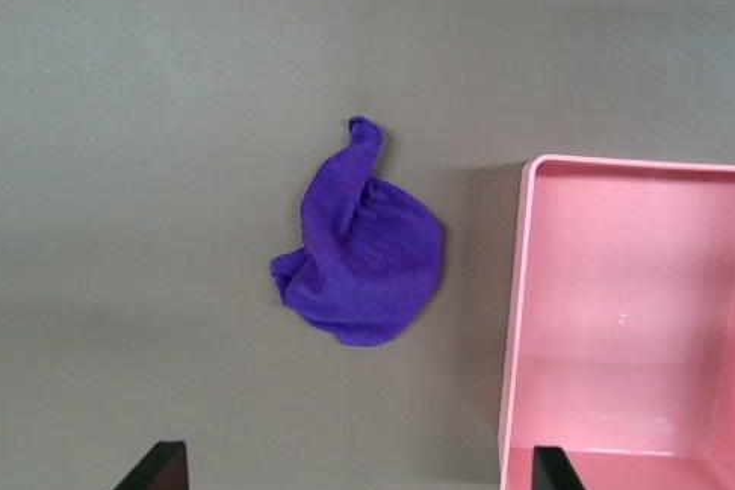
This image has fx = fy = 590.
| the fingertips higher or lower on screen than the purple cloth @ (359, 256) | lower |
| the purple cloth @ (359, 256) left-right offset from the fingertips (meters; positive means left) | +0.029 |
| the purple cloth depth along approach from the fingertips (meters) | 0.410 |
